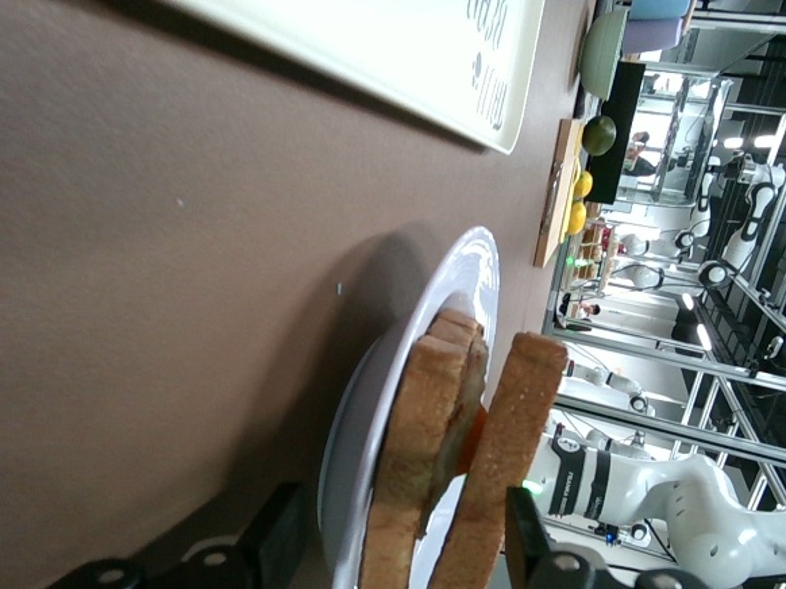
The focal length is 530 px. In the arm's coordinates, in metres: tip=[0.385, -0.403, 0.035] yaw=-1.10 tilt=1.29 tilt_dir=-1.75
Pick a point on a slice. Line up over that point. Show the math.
Slice: at (527, 391)
Spot straight below the gripper: (365, 515)
Error right in the image ≈ 0.046 m
Error up in the image ≈ 0.025 m
Image right, in the arm's axes = (cos(yaw), sin(yaw)) = (cos(-1.10), sin(-1.10)) = (0.454, -0.891)
Image up, in the arm's axes = (-sin(yaw), cos(yaw)) = (0.891, 0.454)
Move = error right · image right + error up · image up = 0.046 · (0.454, -0.891) + 0.025 · (0.891, 0.454) = (0.043, -0.030) m
Goal = tip + move = (0.385, -0.403) + (0.043, -0.030) = (0.428, -0.433) m
Distance to move = √(0.043² + (-0.030)²) = 0.052 m
Lined up already (within 0.02 m)? 0.052 ≥ 0.02, so no
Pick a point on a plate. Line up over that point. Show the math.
Plate: at (451, 61)
Spot straight below the gripper: (365, 515)
Error right in the image ≈ 0.178 m
Error up in the image ≈ 0.091 m
Image right, in the arm's axes = (cos(yaw), sin(yaw)) = (cos(-1.10), sin(-1.10)) = (0.454, -0.891)
Image up, in the arm's axes = (-sin(yaw), cos(yaw)) = (0.891, 0.454)
Move = error right · image right + error up · image up = 0.178 · (0.454, -0.891) + 0.091 · (0.891, 0.454) = (0.162, -0.117) m
Goal = tip + move = (0.385, -0.403) + (0.162, -0.117) = (0.547, -0.520) m
Distance to move = √(0.162² + (-0.117)²) = 0.200 m
Lined up already (within 0.02 m)? 0.200 ≥ 0.02, so no
